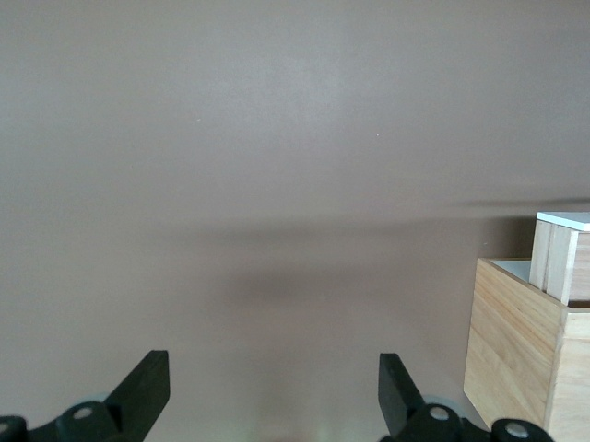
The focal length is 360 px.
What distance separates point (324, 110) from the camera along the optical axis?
535mm

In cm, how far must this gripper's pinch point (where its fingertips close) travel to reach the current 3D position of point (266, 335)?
46.9

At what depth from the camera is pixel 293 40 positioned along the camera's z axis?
51.2 centimetres

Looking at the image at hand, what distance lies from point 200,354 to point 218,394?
0.086 metres

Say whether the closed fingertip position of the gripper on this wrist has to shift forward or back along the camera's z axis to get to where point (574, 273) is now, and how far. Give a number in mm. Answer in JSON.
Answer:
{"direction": "forward", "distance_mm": 255}

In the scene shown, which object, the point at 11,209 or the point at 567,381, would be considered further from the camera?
the point at 11,209

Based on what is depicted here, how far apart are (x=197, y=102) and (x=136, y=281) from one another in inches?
12.03

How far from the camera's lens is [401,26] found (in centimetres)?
50.9

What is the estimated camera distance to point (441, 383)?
2.105ft

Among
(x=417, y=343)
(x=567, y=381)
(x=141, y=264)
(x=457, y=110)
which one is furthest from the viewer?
(x=417, y=343)

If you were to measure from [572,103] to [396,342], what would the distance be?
466 mm

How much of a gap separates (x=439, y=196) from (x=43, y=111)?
62.0 centimetres

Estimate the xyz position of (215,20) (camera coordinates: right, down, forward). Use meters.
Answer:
(-0.118, -0.291, 0.505)

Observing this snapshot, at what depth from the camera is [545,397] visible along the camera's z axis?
17.05 inches

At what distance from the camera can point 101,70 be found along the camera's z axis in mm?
518

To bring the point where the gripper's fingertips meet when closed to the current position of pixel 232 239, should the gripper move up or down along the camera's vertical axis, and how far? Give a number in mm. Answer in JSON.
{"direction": "up", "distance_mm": 38}

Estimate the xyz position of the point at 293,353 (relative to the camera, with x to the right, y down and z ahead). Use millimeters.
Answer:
(-7, 224, 622)

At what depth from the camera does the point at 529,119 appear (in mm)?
542

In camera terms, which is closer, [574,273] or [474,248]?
[574,273]

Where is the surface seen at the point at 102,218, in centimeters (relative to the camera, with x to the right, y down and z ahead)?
(-31.1, -1.0, 56.7)

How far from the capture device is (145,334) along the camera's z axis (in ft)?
2.006

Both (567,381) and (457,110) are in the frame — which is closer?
(567,381)

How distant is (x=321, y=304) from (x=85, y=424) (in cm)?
51.8

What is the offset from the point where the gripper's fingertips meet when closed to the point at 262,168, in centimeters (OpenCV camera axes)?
(-4.5, -14.9, 38.9)

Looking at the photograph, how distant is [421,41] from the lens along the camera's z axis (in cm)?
51.5

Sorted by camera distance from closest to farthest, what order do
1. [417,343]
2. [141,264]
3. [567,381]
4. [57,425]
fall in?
[57,425] < [567,381] < [141,264] < [417,343]

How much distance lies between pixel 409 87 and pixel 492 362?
43.8 cm
